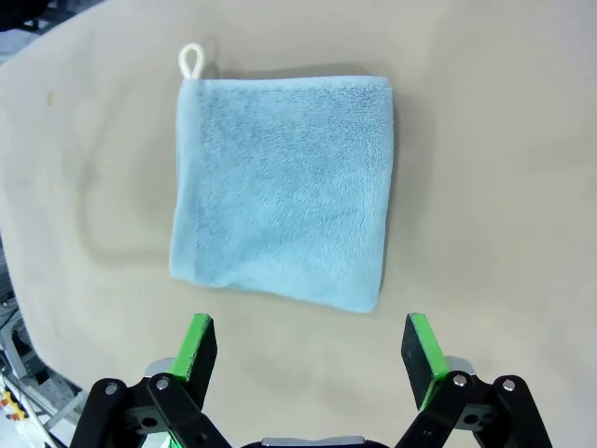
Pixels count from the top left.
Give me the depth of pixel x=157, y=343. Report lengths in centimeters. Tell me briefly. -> Pixel x=157, y=343 has a depth from the camera of 37.7 centimeters.
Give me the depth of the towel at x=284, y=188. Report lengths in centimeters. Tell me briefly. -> The towel at x=284, y=188 has a depth from the camera of 26.8 centimeters.
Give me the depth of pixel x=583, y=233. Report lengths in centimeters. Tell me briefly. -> Pixel x=583, y=233 has a depth from the camera of 20.1 centimeters.
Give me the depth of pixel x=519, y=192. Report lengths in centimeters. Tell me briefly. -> Pixel x=519, y=192 has a depth from the camera of 21.3 centimeters.
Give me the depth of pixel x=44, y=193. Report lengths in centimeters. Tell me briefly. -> Pixel x=44, y=193 has a depth from the camera of 37.9 centimeters.
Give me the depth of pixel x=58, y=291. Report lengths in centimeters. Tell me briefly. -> Pixel x=58, y=291 has a depth from the camera of 43.0 centimeters.
